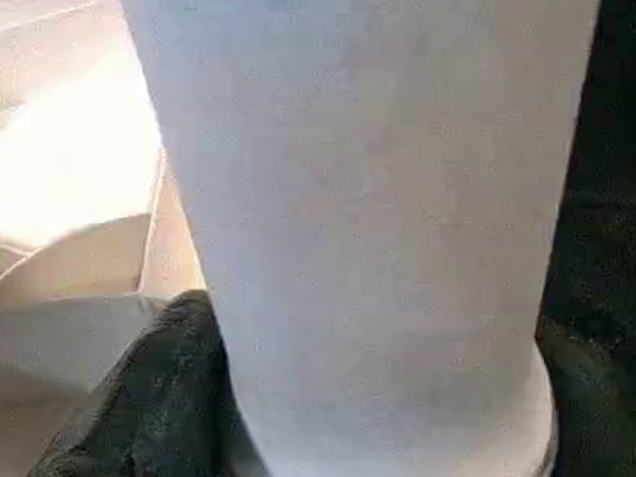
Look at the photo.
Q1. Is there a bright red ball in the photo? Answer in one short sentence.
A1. No, there is no red ball in view.

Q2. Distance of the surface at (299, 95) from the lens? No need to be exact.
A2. approx. 47 mm

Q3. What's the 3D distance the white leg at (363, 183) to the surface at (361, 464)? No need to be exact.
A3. approx. 38 mm

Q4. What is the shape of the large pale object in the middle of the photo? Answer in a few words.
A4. tapered, narrower at the bottom

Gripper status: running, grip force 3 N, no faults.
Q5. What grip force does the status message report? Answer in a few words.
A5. 3 N

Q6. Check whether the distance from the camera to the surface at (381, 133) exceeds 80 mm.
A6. no

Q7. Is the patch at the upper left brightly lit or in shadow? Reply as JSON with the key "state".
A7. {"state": "brightly lit"}

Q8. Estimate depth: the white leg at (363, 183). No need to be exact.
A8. approx. 50 mm

